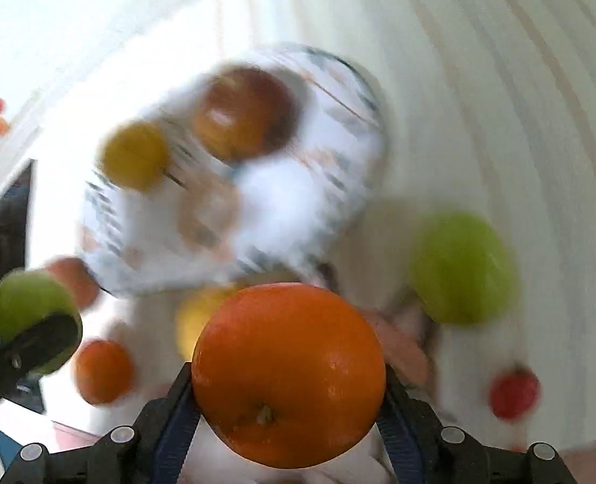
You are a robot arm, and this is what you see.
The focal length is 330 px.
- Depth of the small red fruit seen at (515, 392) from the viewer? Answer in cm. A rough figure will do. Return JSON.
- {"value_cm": 15}
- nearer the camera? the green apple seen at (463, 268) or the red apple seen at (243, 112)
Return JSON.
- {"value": "green apple"}
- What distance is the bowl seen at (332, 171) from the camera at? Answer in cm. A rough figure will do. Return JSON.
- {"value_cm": 21}
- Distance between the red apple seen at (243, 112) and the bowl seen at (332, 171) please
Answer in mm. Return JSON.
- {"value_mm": 68}
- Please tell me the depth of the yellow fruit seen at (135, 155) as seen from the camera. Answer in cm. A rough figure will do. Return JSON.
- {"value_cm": 23}
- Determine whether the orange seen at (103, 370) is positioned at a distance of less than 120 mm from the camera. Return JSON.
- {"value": false}
